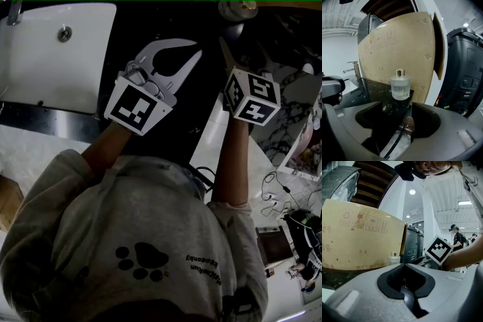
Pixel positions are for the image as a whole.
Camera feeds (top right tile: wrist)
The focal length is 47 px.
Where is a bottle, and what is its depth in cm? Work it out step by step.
Location: (400, 85)
Endpoints: (390, 84), (410, 84)
Size in the image = 410 - 390 = 20 px
Real size ≈ 6.0 cm
Depth = focal length * real size / size in the image = 47 * 6.0 / 20 = 14.1 cm
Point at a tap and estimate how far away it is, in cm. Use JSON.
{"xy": [356, 69], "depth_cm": 34.9}
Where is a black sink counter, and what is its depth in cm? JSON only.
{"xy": [377, 94], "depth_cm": 18.7}
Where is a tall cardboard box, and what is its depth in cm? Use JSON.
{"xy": [399, 47], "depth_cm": 16.1}
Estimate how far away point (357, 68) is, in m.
0.353
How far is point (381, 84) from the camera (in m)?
0.274
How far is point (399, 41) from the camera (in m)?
0.148
